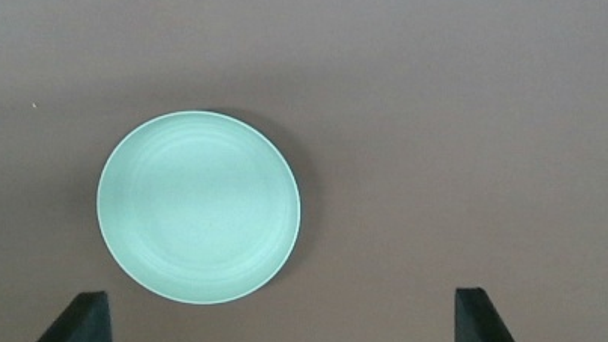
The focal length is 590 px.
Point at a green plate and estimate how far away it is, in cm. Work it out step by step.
Position in the image: (199, 210)
Opposite edges: (98, 207), (299, 207)
Size in pixels = 299 − 98 = 201 px
Physical size ≈ 22.2 cm
Depth = focal length × physical size ÷ size in pixels = 590 × 22.2 ÷ 201 = 65.2 cm
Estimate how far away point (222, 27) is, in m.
0.629
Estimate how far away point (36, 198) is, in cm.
66.5
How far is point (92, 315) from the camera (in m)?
0.137
